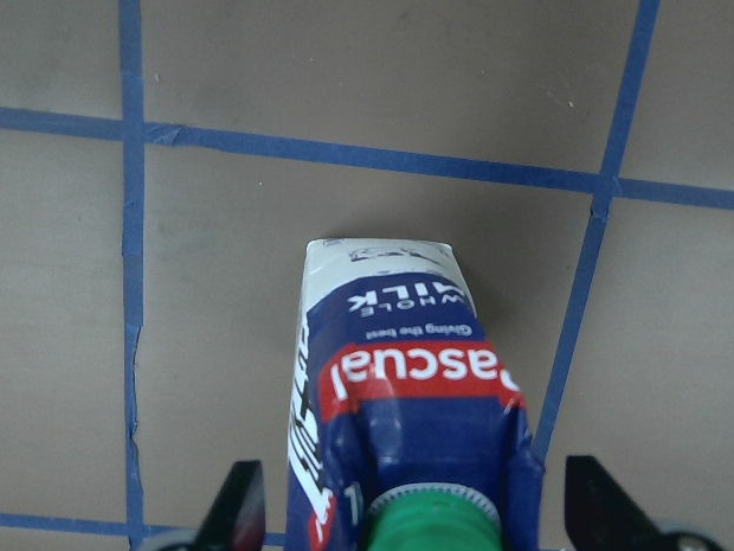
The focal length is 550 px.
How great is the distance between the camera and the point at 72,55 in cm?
25.2

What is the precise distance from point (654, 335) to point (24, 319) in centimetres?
34.3

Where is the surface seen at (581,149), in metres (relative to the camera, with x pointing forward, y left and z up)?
(0.271, -0.107, 0.063)

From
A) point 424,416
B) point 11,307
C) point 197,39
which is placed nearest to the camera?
point 424,416

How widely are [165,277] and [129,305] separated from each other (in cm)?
2.5

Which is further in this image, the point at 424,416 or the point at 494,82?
the point at 494,82

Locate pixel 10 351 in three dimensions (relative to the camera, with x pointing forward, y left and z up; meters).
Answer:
(0.298, 0.193, -0.041)

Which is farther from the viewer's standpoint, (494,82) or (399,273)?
(494,82)

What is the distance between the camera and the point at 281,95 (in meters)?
0.260

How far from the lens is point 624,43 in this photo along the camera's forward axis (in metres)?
0.256

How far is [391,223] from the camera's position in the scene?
0.920 ft

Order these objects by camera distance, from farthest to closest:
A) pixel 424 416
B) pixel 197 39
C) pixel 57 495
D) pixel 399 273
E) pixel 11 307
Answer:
pixel 57 495
pixel 11 307
pixel 197 39
pixel 399 273
pixel 424 416

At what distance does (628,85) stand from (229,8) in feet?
0.628

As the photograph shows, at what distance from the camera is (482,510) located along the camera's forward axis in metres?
0.118

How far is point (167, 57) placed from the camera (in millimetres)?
253

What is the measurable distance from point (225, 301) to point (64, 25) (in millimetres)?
148

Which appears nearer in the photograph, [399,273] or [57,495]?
[399,273]

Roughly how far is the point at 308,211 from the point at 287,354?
81mm

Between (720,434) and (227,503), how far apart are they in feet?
1.058

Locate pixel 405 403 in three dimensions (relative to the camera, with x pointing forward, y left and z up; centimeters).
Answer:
(12.3, -0.9, -2.9)

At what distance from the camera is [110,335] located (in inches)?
11.68

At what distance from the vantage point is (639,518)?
111mm

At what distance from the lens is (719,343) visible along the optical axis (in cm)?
30.7
